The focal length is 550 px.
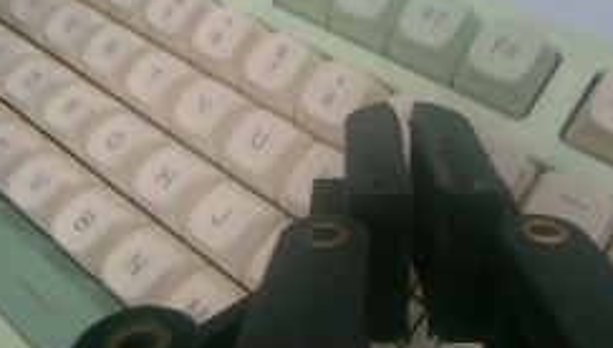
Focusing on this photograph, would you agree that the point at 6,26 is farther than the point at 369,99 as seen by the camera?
Yes

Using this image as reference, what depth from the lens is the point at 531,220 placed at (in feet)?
0.232

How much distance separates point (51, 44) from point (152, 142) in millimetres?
53

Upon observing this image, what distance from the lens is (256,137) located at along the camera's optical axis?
5.12 inches

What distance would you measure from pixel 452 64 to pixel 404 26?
15 millimetres

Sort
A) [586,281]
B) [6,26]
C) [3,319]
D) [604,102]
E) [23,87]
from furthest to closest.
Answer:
[6,26] → [23,87] → [3,319] → [604,102] → [586,281]

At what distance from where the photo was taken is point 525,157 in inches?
4.24

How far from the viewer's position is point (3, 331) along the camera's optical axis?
0.437 feet

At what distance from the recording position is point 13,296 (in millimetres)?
131

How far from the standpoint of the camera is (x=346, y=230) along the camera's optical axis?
0.072m

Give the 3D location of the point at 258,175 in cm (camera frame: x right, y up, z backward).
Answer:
(-1.0, 0.0, -12.7)

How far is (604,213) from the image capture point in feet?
0.322

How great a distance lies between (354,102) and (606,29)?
3.59 inches

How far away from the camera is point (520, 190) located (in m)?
0.107

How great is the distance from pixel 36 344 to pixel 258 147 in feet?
0.207

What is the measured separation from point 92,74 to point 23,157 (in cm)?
2.8

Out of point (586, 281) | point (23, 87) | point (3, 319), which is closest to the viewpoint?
point (586, 281)

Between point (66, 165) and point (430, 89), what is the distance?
92 millimetres

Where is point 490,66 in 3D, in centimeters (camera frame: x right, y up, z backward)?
(4.1, 2.4, -11.6)

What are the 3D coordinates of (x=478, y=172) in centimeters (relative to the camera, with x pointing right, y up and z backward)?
(2.4, 0.0, -7.4)

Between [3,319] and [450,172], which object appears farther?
[3,319]

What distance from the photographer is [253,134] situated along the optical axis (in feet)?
0.428

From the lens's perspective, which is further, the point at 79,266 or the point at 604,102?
the point at 79,266
